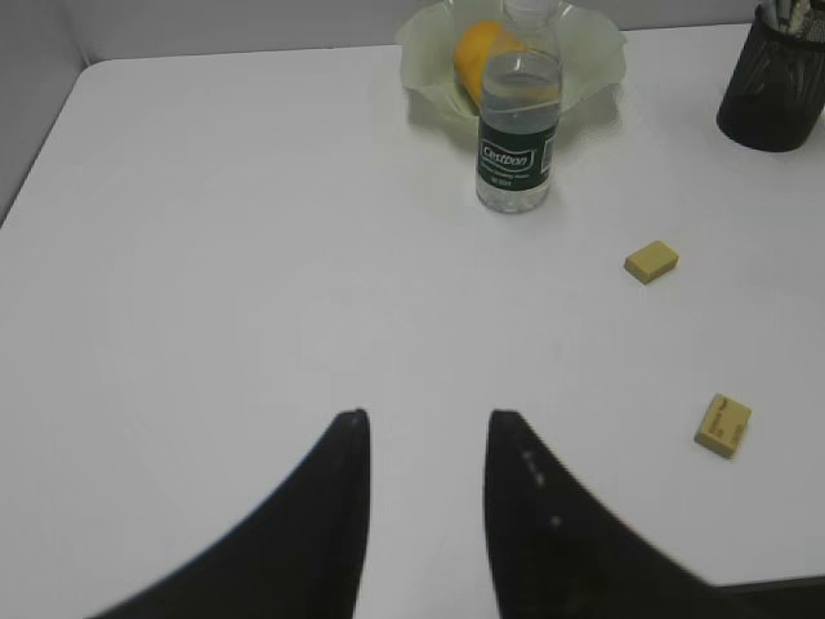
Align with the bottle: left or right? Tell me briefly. Right, that's it.
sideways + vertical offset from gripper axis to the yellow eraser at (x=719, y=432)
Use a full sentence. Move the gripper 17.1 cm to the right and 13.6 cm down.
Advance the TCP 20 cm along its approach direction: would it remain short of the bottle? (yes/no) Yes
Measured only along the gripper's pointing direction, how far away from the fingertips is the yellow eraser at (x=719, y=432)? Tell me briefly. Estimated 21.0 cm.
